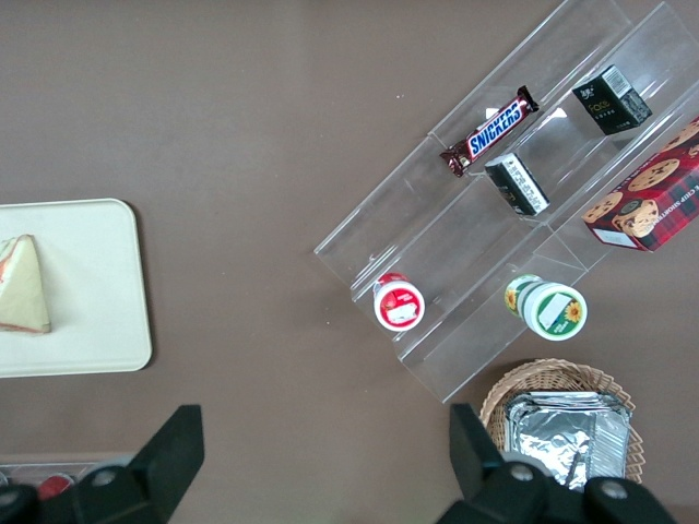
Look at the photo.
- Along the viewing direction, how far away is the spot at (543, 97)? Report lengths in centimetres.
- 56 cm
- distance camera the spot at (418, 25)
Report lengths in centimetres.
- 56 cm
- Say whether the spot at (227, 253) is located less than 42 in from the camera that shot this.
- yep
